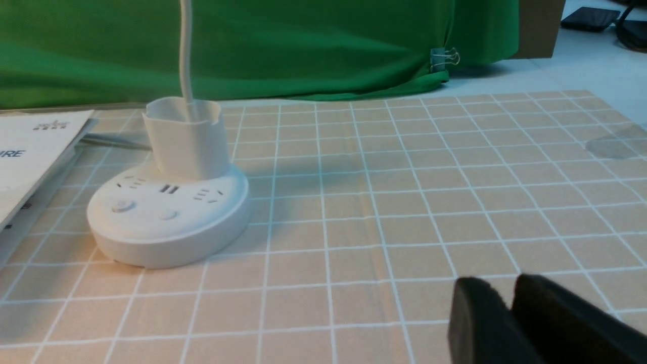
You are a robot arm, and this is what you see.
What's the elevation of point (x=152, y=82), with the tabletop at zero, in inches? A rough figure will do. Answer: It's 1 in up.
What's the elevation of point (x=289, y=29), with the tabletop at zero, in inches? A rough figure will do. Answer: It's 3 in up.
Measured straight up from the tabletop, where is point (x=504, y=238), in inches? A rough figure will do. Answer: Its height is 0 in.
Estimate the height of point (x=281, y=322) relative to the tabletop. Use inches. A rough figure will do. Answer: It's 0 in up.
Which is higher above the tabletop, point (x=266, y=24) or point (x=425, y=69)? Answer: It's point (x=266, y=24).
